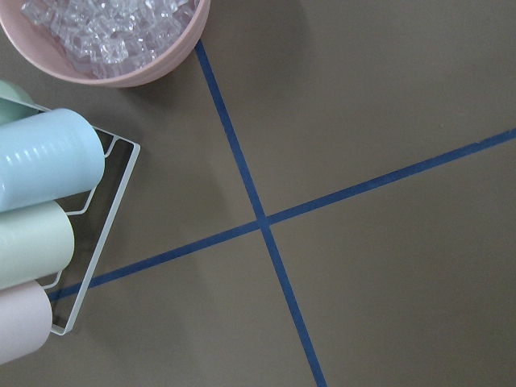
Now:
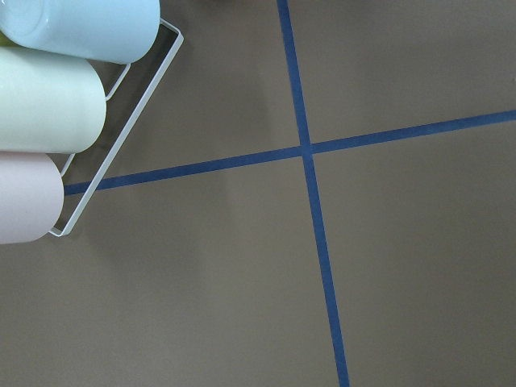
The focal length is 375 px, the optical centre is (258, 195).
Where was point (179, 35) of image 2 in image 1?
[135, 145]
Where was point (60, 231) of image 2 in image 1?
[62, 330]
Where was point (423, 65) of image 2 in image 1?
[353, 129]
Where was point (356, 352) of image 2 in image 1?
out of view
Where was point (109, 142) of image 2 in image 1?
[92, 245]
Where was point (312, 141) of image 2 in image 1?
[267, 214]
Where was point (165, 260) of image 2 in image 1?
[157, 341]
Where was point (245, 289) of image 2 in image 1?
[231, 356]
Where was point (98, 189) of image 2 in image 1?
[90, 287]
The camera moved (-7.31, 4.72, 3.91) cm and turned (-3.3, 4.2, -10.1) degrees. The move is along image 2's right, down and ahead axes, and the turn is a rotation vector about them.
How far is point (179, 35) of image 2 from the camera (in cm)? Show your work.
In image 1: (135, 145)
Lens distortion: small
Corrected for the turn = (135, 145) rotated by (3.3, -4.2, 10.1) degrees = (115, 97)
Shift in x = 115 - 179 = -64 px
Pixels from centre = 115 - 258 = -143 px
Depth = (focal length * move right - pixels from centre * move ahead) / shift = (375 * (-7.31) - (-143) * 3.91) / (-64) = (-2741.25 - (-559.13)) / (-64) = -2182.12 / (-64) = 34.1 cm
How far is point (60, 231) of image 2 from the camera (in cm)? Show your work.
In image 1: (62, 330)
Lens distortion: small
Corrected for the turn = (62, 330) rotated by (3.3, -4.2, 10.1) degrees = (10, 272)
Shift in x = 10 - 60 = -50 px
Pixels from centre = 10 - 258 = -248 px
Depth = (focal length * move right - pixels from centre * move ahead) / shift = (375 * (-7.31) - (-248) * 3.91) / (-50) = (-2741.25 - (-969.68)) / (-50) = -1771.57 / (-50) = 35.4 cm
